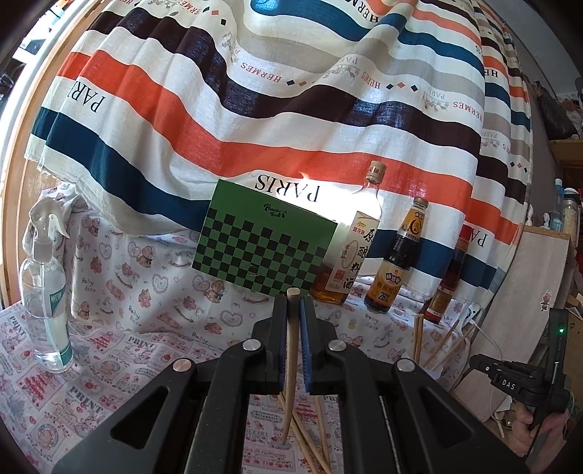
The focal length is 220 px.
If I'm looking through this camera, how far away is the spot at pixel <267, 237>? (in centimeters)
About 30.2 cm
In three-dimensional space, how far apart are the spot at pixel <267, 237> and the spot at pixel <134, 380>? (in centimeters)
About 27.8 cm
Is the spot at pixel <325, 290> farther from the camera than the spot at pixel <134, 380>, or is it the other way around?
The spot at pixel <325, 290>
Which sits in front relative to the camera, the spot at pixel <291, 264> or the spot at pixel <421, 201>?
The spot at pixel <291, 264>
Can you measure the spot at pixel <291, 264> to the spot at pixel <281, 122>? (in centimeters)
About 22.6 cm
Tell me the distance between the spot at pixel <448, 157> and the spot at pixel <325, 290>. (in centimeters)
About 37.3 cm
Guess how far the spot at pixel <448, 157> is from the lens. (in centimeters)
About 35.4 cm
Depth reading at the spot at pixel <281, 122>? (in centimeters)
About 32.6 cm
